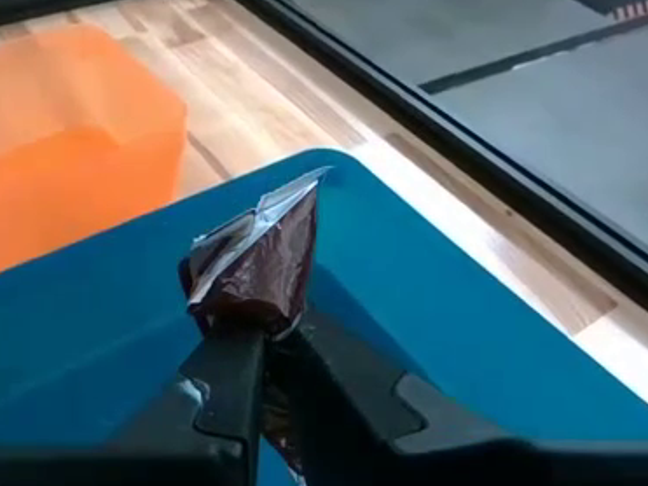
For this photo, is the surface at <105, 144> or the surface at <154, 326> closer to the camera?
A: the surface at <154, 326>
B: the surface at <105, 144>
A
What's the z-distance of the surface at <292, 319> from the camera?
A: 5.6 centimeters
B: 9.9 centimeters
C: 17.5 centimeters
B
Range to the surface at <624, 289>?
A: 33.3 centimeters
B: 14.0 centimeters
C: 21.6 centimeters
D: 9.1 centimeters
A
